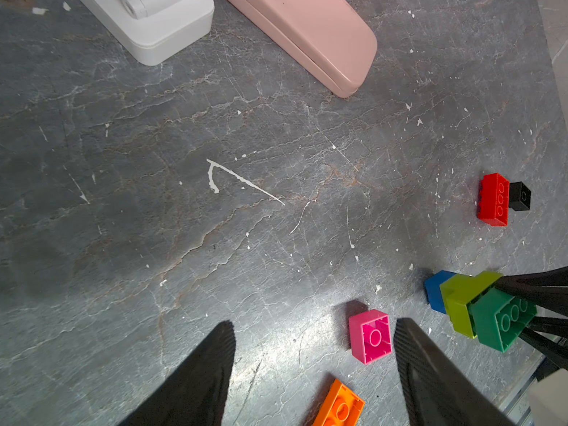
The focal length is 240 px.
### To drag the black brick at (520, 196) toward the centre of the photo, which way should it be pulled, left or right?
left

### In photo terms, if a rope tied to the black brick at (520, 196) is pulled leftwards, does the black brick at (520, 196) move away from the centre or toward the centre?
toward the centre

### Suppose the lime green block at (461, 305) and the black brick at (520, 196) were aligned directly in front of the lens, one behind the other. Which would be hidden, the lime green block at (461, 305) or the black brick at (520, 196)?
the black brick

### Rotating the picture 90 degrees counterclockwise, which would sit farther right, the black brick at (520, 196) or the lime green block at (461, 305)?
the lime green block

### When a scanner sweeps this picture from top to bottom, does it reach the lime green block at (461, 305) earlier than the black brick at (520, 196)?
no

